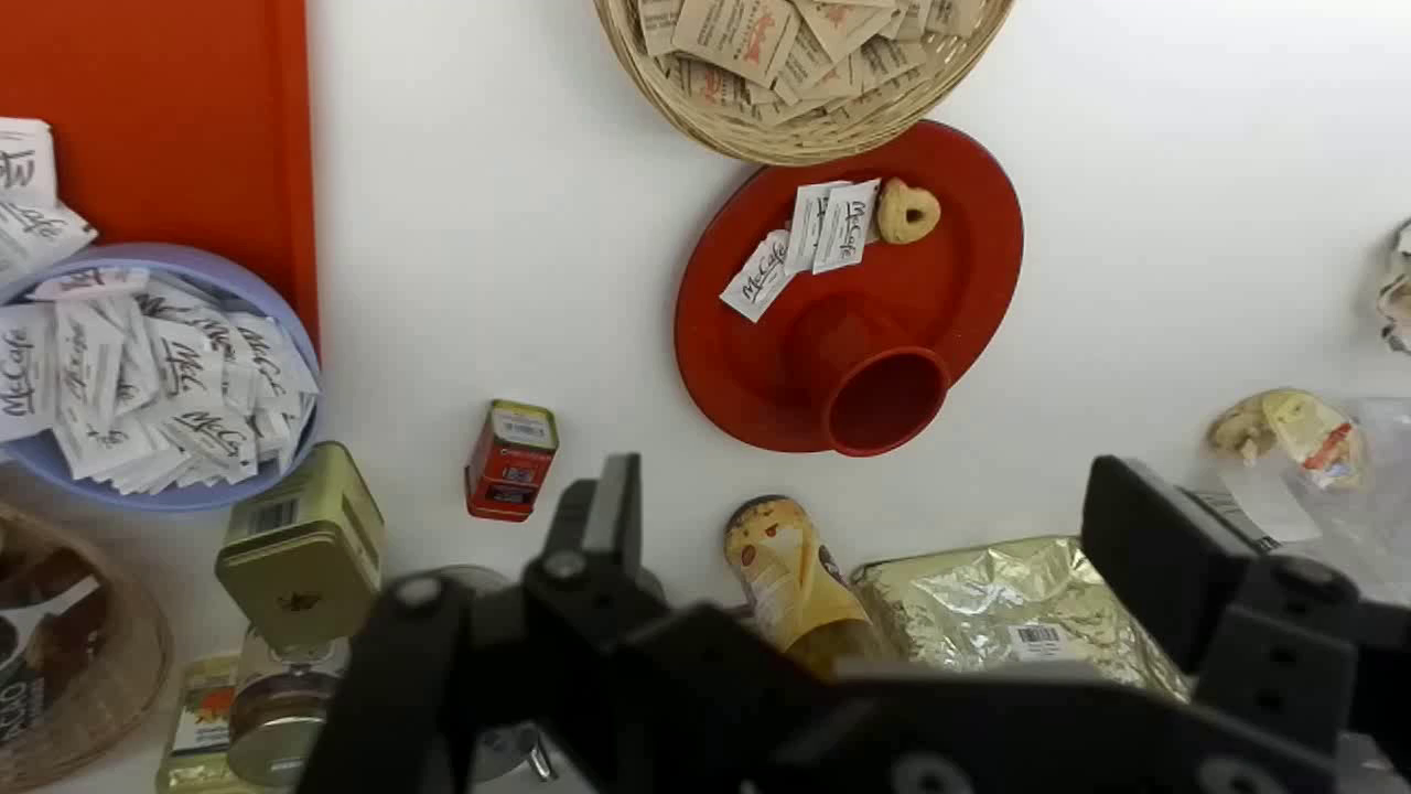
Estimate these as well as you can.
**Question:** Could you tell me the width of the red mug?
**Answer:** Around 8.0 centimeters

**Question:** Give the true size of the red mug along its longest axis.
**Answer:** Around 11.8 centimeters

**Question:** Distance of the red plate from the lens?
**Answer:** Around 55.5 centimeters

